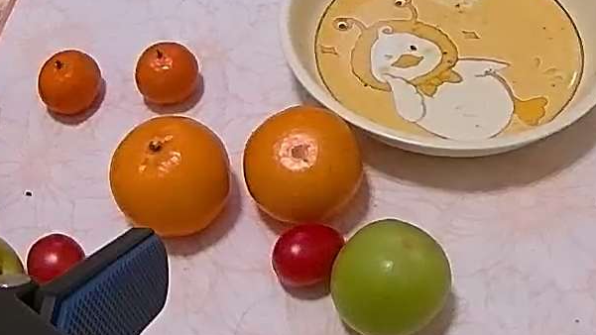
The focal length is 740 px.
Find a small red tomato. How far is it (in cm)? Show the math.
Pixel: (300, 258)
Endpoints: (290, 284), (318, 224)
Size in pixels = √((318 − 290)² + (284 − 224)²) = 66 px
Physical size ≈ 3.1 cm
Distance = focal length × physical size ÷ size in pixels = 740 × 3.1 ÷ 66 = 34.8 cm
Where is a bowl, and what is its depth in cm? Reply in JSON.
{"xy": [455, 35], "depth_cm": 44.9}
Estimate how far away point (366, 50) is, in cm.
43.8
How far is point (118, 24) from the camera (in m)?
0.459
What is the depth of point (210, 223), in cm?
34.6
